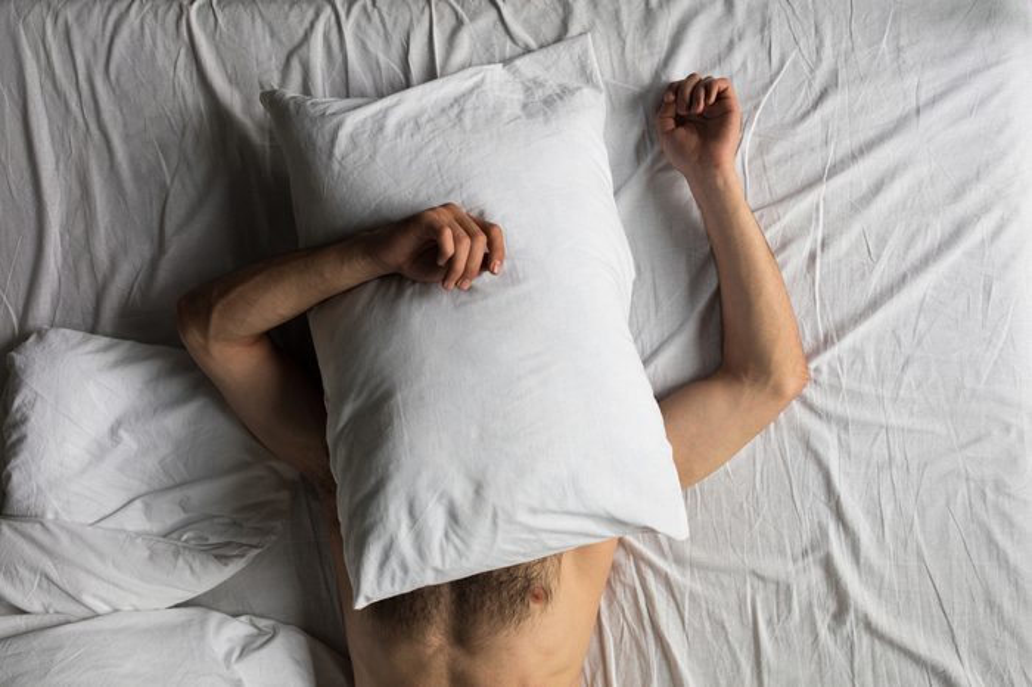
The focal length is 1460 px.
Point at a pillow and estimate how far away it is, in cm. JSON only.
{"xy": [482, 357], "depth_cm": 174.8}
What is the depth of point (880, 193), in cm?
202.3
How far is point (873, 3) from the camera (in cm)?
204.3
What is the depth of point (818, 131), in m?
2.040
